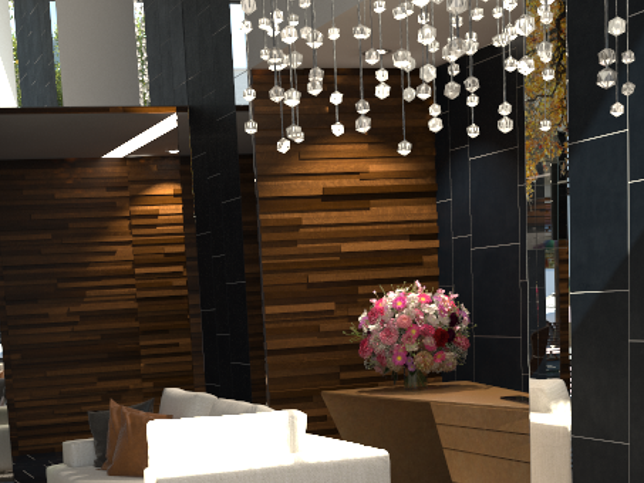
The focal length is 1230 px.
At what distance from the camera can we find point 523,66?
319 cm

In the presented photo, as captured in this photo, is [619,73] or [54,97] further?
[54,97]

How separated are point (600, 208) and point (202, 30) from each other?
4.90m

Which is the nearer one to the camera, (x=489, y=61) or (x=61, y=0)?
(x=489, y=61)

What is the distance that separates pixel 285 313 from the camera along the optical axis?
8.20 meters

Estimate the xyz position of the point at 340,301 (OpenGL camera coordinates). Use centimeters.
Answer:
(12, -41, -836)

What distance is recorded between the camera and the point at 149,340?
12227 millimetres

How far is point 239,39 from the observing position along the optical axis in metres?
8.37

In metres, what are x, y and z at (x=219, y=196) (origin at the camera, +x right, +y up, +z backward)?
(-0.72, 0.30, -8.88)

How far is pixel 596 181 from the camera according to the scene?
4.79 m

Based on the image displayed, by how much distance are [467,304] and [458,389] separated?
0.96m

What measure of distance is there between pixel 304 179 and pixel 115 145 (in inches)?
141

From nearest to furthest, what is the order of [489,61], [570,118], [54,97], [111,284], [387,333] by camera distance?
[570,118] → [387,333] → [489,61] → [54,97] → [111,284]

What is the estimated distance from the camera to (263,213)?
26.9 ft

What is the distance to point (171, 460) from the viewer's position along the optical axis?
200 inches

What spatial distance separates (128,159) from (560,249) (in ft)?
25.7

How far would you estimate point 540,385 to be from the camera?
16.8 feet

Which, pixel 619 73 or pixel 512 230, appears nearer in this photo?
pixel 619 73

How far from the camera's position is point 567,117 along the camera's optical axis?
4.96 metres

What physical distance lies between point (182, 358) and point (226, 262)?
148 inches

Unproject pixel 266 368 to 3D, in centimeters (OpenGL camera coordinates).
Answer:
(-36, -83, -814)

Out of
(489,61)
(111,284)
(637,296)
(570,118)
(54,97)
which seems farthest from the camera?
(111,284)

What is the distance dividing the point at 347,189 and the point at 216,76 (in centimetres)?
126
